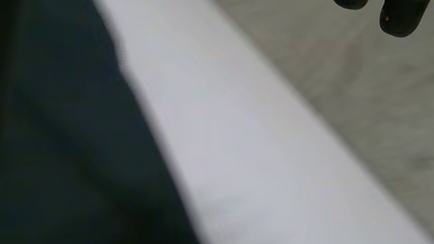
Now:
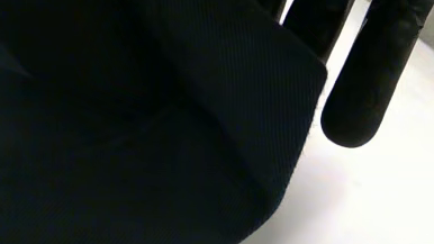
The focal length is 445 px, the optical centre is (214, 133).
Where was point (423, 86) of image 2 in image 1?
[293, 156]
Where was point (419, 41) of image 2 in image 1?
[310, 111]
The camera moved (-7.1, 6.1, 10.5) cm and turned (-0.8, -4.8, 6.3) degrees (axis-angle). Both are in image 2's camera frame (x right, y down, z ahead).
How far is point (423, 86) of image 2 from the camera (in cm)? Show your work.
Same point in image 1: (293, 156)
Lens distortion: small
Corrected for the turn = (293, 156) rotated by (0.8, 4.8, -6.3) degrees = (334, 139)
Disparity in x = 334 − 423 = -89 px
Pixels from centre = 334 − 214 = 120 px
Depth = (focal length × move right − pixels from centre × move ahead) ÷ disparity = (445 × (-7.1) − 120 × 10.5) ÷ (-89) = (-3159.5 − 1260) ÷ (-89) = -4419.5 ÷ (-89) = 49.7 cm
